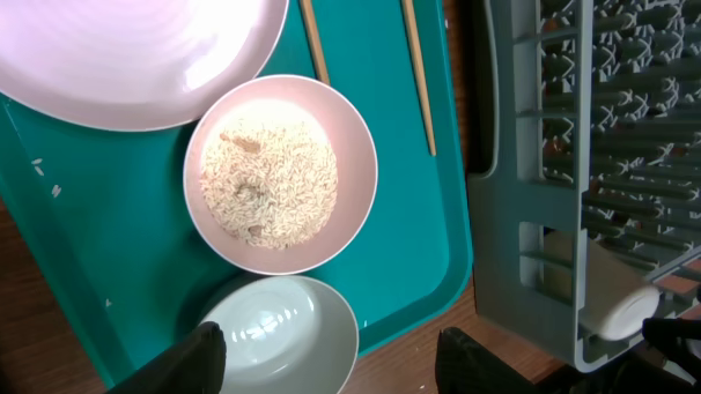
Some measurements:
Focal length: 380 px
If the hand keeps moving straight where it points, how far until the fingertips are level with the teal tray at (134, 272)? 132 millimeters.
What lateral correction lines the TCP up with the teal tray? 130 millimeters left.
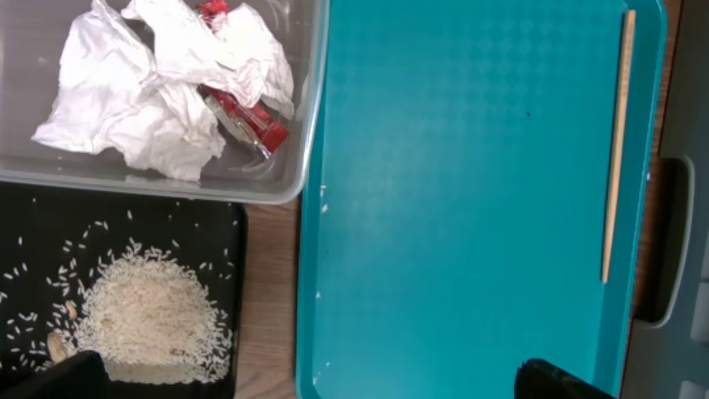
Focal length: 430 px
If the hand keeps moving straight where it points, how far until the fingertips are level with the teal tray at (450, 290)? 254 millimeters.
What lateral correction lines the TCP up with the teal tray? 125 millimeters right.
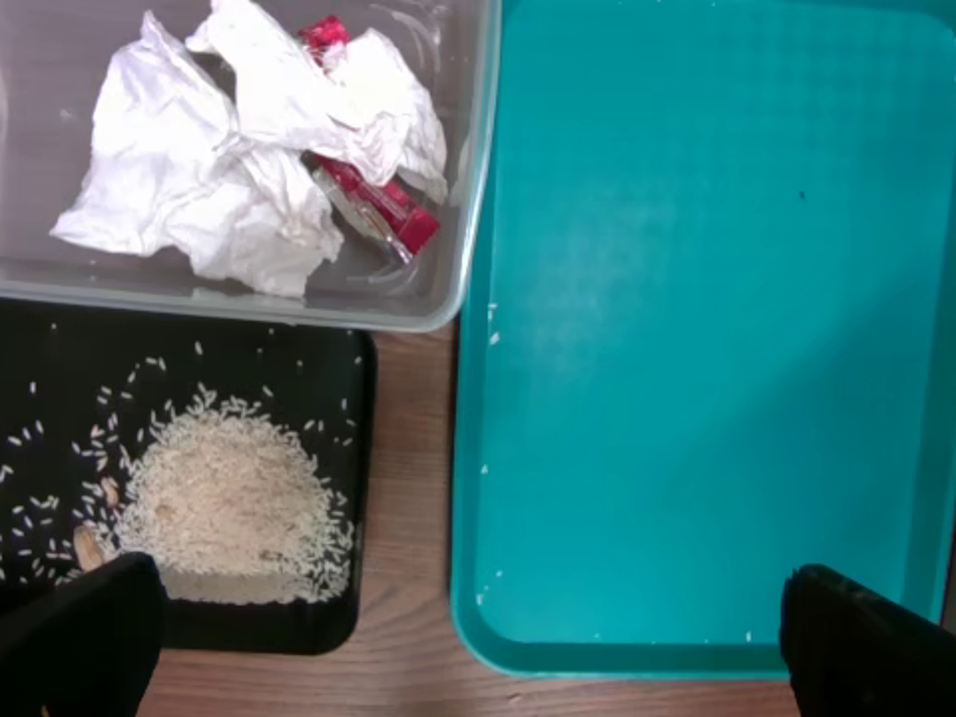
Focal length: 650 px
If the hand keeps moving straight where it points, how far until the fingertips are level with the teal tray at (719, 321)? 283 millimeters.
What lateral correction lines the TCP up with the teal tray? 143 millimeters right.
